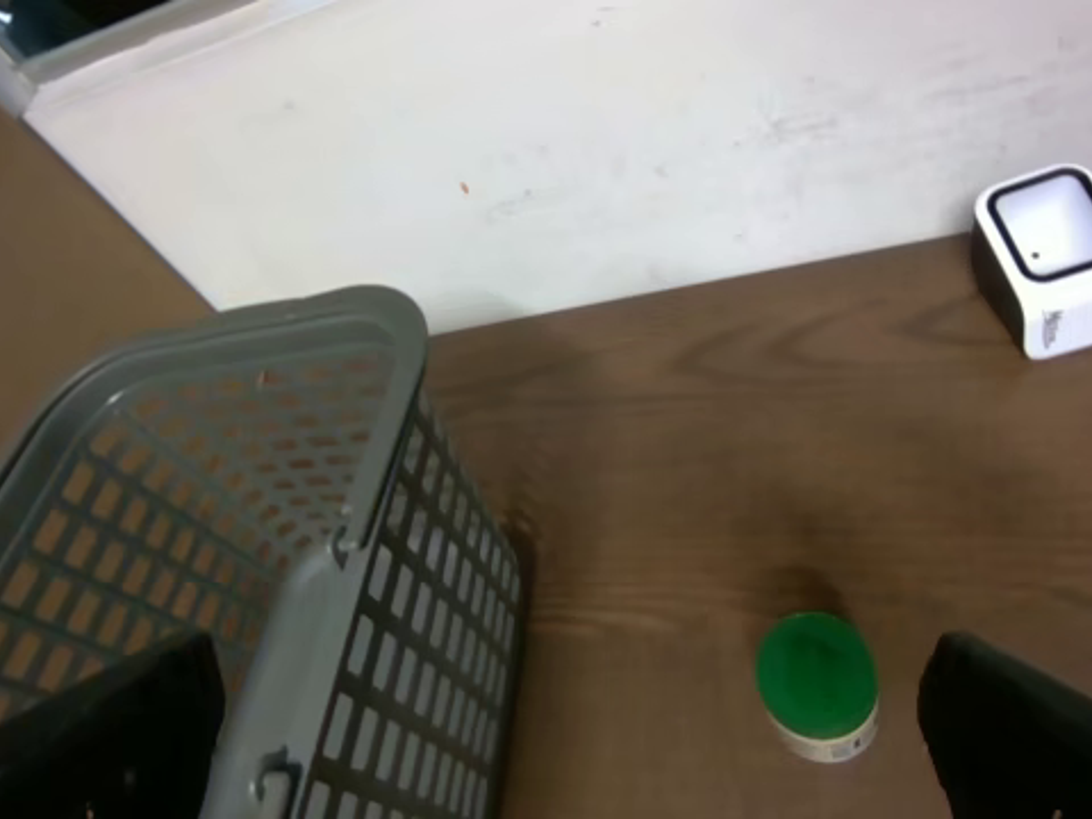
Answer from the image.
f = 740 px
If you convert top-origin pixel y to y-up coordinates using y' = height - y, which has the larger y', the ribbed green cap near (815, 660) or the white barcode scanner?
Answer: the white barcode scanner
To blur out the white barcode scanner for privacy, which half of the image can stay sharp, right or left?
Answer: left
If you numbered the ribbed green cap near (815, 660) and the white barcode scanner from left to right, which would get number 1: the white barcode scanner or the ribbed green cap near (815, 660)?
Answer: the ribbed green cap
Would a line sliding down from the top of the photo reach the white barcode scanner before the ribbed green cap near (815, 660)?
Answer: yes
